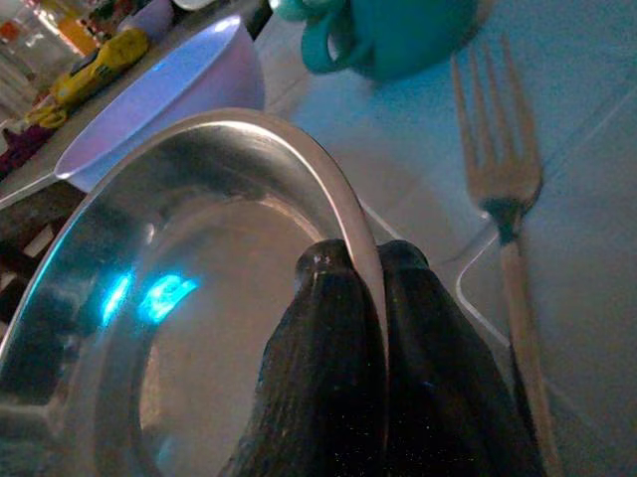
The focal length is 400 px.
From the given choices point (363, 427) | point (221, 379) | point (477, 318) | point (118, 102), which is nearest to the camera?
point (363, 427)

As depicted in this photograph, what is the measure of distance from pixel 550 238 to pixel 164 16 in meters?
1.01

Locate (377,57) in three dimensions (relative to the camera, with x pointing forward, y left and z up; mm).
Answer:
(175, -25, 77)

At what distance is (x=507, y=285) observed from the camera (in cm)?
10.3

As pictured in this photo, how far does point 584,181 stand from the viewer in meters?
0.11

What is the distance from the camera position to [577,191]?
10.8 cm

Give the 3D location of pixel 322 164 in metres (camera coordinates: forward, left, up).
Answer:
(0.097, -0.001, 0.017)

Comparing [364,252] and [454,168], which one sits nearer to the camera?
[364,252]

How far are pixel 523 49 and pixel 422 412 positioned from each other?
0.507ft

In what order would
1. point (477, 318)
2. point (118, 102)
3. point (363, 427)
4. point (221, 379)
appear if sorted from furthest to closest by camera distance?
1. point (118, 102)
2. point (221, 379)
3. point (477, 318)
4. point (363, 427)

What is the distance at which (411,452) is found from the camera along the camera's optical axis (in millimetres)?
60

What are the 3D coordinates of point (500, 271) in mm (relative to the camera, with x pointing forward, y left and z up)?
(107, -48, -10)

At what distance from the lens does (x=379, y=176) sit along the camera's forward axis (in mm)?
152

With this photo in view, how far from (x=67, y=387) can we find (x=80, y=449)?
2.6cm

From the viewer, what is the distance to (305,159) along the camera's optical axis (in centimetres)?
10.0

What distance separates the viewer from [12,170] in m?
0.87

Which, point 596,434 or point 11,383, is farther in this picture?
point 11,383

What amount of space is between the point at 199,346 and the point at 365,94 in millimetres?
144

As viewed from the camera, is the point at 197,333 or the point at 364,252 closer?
the point at 364,252

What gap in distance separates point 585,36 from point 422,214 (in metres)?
0.09

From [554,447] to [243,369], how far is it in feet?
0.28

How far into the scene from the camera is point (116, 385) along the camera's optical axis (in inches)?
6.44

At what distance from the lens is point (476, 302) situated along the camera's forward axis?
0.10m
